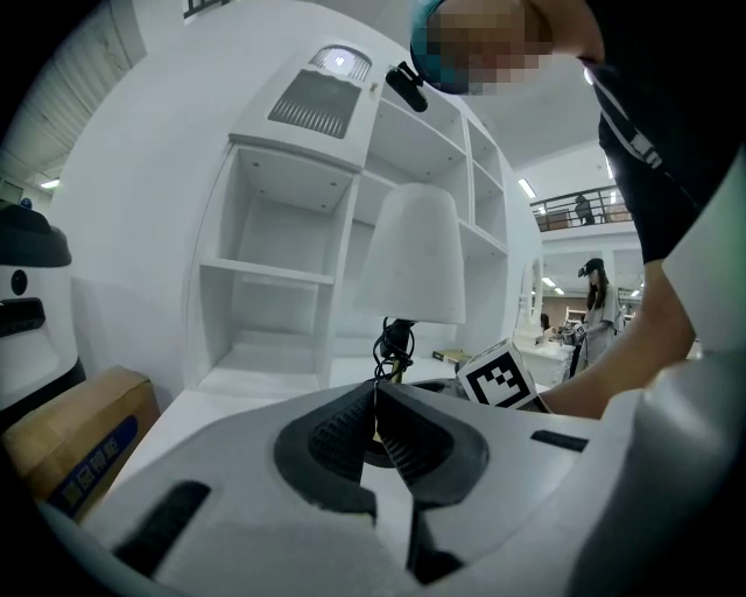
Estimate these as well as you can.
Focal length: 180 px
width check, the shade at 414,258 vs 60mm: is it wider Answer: yep
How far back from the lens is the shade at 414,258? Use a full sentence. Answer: From the viewpoint of this photo, the shade at 414,258 is 17.6cm away.
